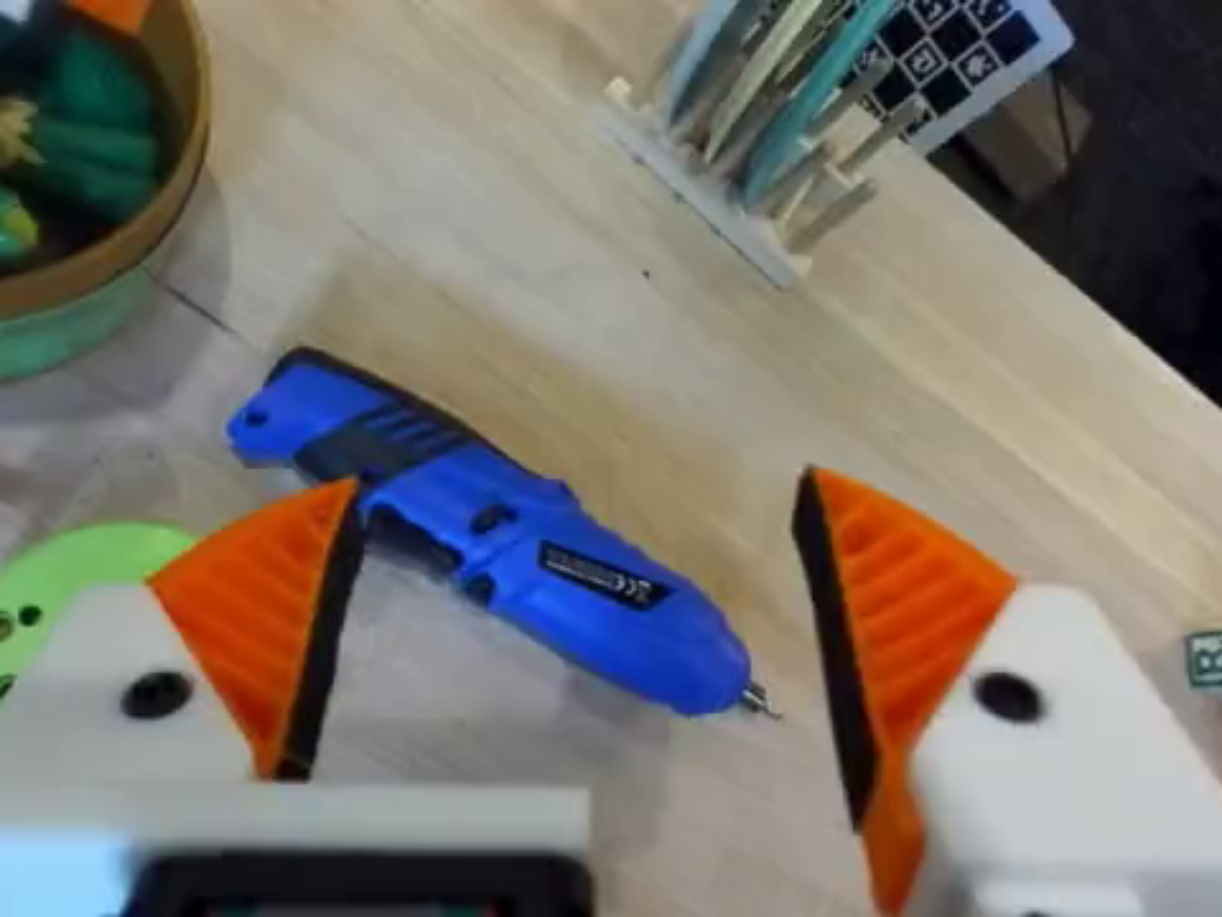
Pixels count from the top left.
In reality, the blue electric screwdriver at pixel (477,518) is forty-nine millimetres wide.
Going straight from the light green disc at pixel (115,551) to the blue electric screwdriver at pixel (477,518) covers one hundred twelve millimetres.
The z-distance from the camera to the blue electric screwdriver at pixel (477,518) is three hundred fourteen millimetres.
